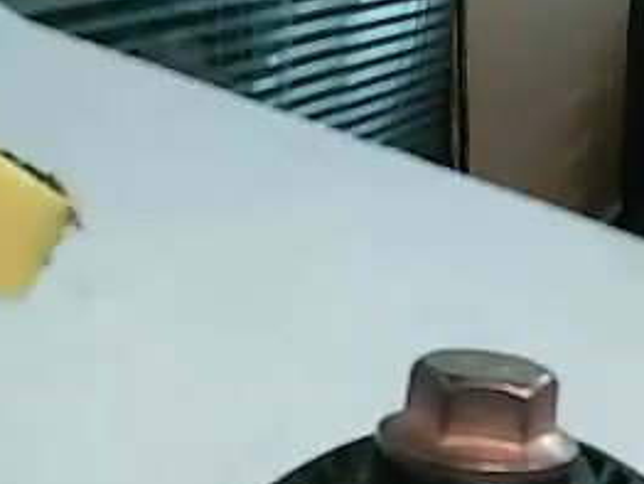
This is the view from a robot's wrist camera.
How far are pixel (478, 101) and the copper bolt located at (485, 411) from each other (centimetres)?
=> 109.0cm
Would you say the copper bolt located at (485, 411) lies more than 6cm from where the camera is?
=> yep
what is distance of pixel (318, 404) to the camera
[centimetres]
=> 37.7cm
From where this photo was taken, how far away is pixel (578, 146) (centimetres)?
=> 135.4cm
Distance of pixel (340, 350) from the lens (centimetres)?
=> 40.8cm
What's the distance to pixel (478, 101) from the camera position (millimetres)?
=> 1184mm
